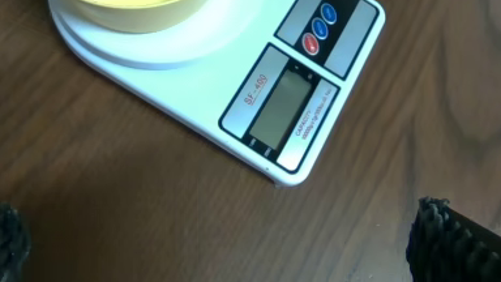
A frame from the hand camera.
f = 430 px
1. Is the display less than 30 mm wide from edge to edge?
Yes
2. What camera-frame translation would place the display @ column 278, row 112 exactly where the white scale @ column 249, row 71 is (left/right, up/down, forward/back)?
Left 17 mm, up 26 mm, forward 7 mm
